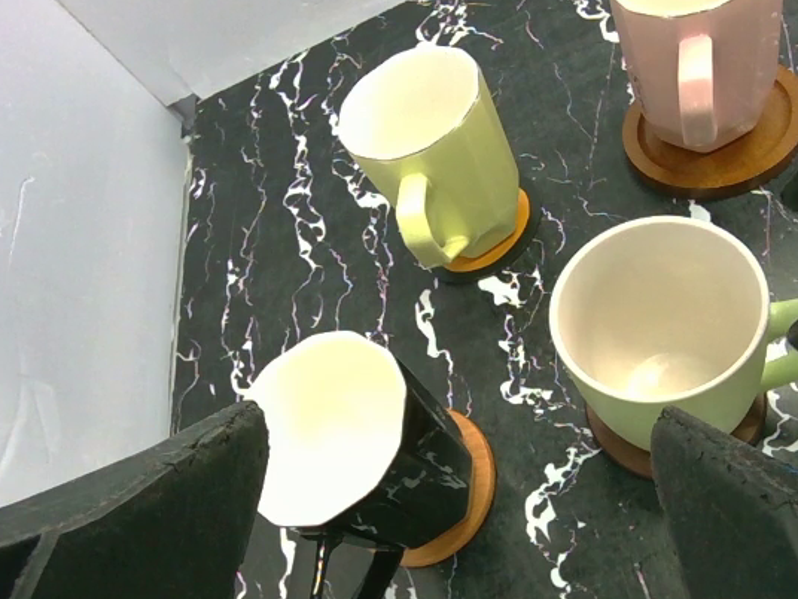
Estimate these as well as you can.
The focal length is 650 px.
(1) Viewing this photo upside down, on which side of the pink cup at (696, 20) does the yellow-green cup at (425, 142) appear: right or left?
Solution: right
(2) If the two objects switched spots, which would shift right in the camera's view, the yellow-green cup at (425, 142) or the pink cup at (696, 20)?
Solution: the yellow-green cup
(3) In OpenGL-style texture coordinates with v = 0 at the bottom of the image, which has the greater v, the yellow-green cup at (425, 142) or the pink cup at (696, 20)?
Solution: the pink cup
